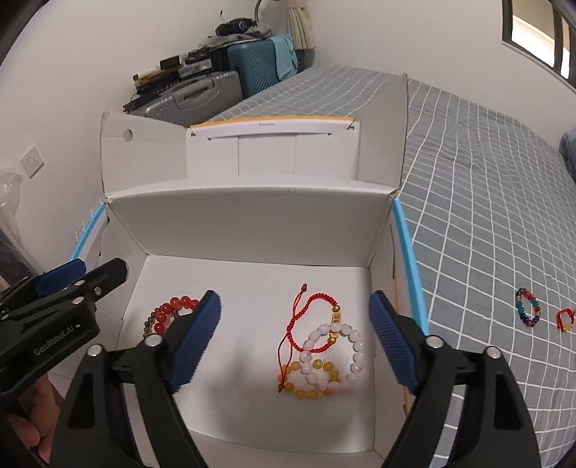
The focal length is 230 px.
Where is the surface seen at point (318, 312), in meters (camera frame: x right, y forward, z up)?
(0.033, 0.239, -0.085)

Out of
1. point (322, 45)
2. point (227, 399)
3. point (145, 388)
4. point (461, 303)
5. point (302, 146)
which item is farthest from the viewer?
point (322, 45)

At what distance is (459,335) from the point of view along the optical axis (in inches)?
7.58

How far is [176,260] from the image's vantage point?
0.30m

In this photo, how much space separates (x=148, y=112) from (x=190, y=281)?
23.93 inches

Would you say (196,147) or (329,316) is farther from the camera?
(196,147)

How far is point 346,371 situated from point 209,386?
5.56 inches

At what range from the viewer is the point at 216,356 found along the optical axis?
0.696 ft

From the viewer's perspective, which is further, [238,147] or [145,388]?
[238,147]

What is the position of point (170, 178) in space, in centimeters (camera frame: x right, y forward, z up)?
(-21.5, 36.9, 10.0)

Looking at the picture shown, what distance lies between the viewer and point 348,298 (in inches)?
9.66

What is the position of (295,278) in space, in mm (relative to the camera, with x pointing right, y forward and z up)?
(8, 269, -53)

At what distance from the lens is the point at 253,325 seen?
0.23m

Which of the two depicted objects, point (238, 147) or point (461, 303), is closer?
point (461, 303)

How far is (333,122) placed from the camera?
372 mm

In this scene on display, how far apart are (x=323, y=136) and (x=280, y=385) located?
38.4 cm

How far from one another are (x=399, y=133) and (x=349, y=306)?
185 mm

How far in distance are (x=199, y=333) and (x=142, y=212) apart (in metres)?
0.21

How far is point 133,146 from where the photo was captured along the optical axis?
0.26 m

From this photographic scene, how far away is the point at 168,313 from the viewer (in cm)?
23.3

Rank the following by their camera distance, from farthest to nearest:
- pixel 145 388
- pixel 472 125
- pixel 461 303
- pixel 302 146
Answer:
pixel 472 125, pixel 302 146, pixel 461 303, pixel 145 388

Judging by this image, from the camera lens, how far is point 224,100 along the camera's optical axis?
76.2 cm

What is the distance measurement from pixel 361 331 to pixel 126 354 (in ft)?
0.71
